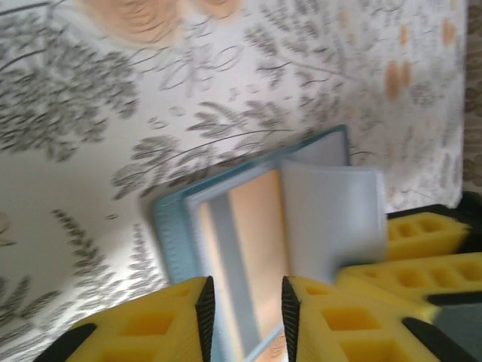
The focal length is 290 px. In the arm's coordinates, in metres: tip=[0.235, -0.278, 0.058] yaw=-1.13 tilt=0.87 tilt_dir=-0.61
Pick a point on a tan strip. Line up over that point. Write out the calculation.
Tan strip: at (254, 201)
Where the gripper would land: (181, 261)
Error right in the image ~ 0.038 m
Error up in the image ~ 0.021 m
Image right, in the arm's axes = (cos(yaw), sin(yaw)) = (cos(-1.13), sin(-1.13)) = (0.427, -0.904)
Image up, in the arm's axes = (-sin(yaw), cos(yaw)) = (0.904, 0.427)
Move = error right * image right + error up * image up = 0.038 * (0.427, -0.904) + 0.021 * (0.904, 0.427) = (0.035, -0.025) m
Goal = tip + move = (0.235, -0.278) + (0.035, -0.025) = (0.270, -0.303) m
Length of the move = sqrt(0.035**2 + (-0.025)**2) = 0.043 m
Lined up to begin with (within 0.02 m)? 0.043 >= 0.02, so no
